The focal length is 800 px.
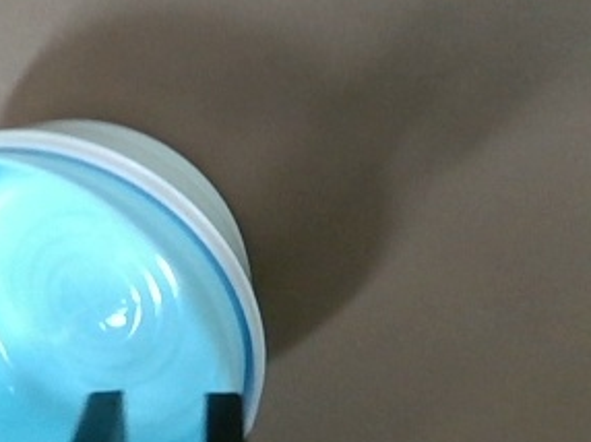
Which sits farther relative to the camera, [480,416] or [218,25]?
[480,416]

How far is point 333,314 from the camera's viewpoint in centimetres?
24.3

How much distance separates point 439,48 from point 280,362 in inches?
4.14

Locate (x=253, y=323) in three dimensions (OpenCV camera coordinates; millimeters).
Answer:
(-11, 24, 197)

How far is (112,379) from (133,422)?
0.043 feet

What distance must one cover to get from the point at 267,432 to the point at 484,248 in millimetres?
90

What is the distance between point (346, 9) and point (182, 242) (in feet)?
0.25

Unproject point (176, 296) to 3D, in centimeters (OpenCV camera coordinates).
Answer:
(-3.2, 2.0, 21.3)

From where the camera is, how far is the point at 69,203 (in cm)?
21.0

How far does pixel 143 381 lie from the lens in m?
0.22

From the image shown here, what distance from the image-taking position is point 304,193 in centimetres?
23.0

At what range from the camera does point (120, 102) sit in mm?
224

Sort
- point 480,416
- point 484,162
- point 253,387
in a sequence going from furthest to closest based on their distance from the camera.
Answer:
point 480,416, point 484,162, point 253,387

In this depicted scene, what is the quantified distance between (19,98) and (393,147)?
10.9 centimetres

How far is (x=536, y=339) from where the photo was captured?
0.24 metres

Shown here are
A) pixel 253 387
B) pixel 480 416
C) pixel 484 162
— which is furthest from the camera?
pixel 480 416

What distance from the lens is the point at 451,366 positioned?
24.7 centimetres

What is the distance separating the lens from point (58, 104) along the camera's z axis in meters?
0.23

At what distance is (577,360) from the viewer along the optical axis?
242 millimetres

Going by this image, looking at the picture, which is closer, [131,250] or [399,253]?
[131,250]

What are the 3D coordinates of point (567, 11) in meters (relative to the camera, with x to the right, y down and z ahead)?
(0.068, -0.053, 0.204)

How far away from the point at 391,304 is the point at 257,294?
0.04 meters

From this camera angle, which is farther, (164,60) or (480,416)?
(480,416)
